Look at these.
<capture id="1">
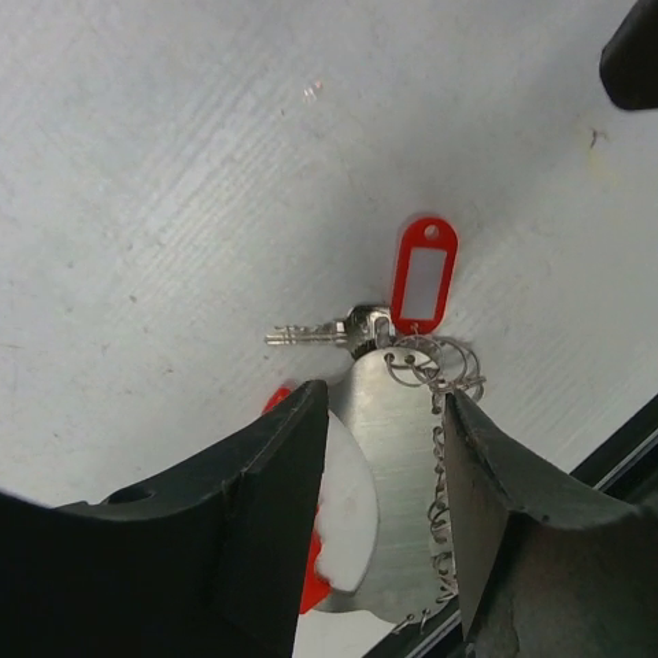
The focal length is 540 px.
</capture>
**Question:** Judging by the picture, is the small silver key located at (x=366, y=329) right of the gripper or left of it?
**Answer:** left

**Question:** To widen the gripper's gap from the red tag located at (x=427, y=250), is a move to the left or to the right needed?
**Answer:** left

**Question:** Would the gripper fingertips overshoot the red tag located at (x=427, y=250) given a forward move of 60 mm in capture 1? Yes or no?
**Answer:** No.

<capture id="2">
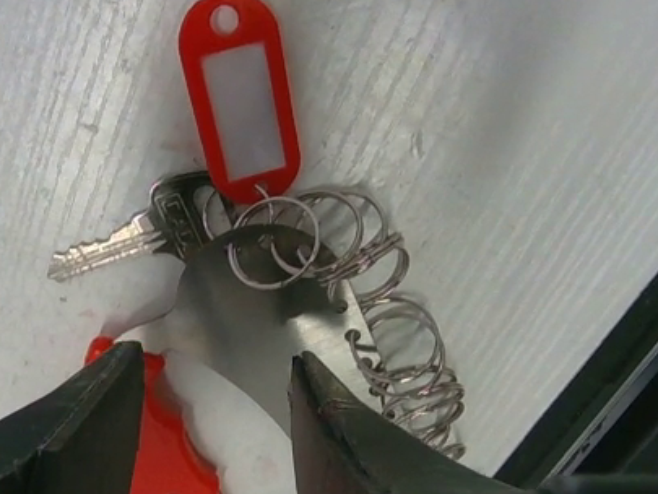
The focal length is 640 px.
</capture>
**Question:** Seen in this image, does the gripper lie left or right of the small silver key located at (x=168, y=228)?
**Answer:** right

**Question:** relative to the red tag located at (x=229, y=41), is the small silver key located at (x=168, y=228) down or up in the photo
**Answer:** down

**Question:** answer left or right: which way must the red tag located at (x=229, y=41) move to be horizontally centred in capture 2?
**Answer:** right

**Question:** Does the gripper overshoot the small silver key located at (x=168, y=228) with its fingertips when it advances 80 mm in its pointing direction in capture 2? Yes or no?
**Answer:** Yes.

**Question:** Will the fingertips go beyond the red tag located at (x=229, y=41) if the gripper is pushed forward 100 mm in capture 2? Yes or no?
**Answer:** Yes.

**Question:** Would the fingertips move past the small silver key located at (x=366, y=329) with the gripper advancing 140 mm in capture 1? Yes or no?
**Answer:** Yes.

